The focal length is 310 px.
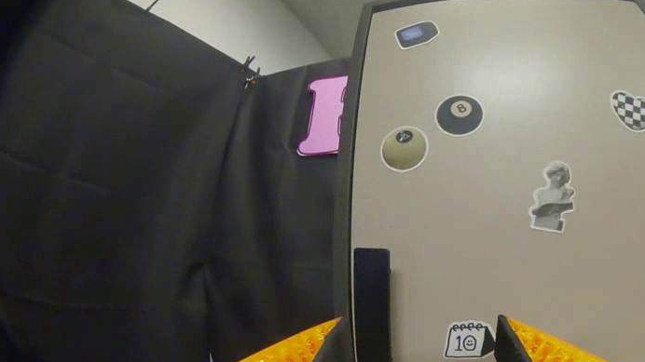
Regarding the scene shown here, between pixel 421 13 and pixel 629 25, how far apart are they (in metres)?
0.26

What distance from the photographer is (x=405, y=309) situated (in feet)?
0.75

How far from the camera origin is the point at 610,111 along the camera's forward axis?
0.526 feet

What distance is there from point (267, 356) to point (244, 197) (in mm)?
918

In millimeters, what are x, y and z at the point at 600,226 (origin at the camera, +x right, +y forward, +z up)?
(206, 150, -38)

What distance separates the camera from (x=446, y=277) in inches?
8.47

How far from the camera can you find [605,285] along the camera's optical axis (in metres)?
0.14

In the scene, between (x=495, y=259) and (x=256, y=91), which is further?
(x=256, y=91)

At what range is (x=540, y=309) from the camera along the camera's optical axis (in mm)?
163

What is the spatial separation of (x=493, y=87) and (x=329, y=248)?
673 millimetres

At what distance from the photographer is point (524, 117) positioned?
208 mm

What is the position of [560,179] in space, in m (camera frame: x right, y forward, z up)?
(0.184, 0.179, 0.005)

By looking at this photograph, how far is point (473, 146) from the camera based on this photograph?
230 mm

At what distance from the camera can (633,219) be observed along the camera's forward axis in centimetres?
13.3

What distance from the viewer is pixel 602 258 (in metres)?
0.14

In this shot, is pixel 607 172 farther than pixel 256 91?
No

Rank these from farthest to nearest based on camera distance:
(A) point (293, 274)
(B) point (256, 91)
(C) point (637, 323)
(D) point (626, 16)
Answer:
(B) point (256, 91)
(A) point (293, 274)
(D) point (626, 16)
(C) point (637, 323)

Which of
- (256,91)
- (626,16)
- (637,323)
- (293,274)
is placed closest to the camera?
(637,323)

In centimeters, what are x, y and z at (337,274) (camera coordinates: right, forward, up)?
(1.0, 25.7, -9.5)

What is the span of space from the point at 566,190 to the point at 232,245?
95.9 centimetres

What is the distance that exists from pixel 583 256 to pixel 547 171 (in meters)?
0.09

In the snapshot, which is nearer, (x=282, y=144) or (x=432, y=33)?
(x=432, y=33)

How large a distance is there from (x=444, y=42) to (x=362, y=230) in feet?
0.80
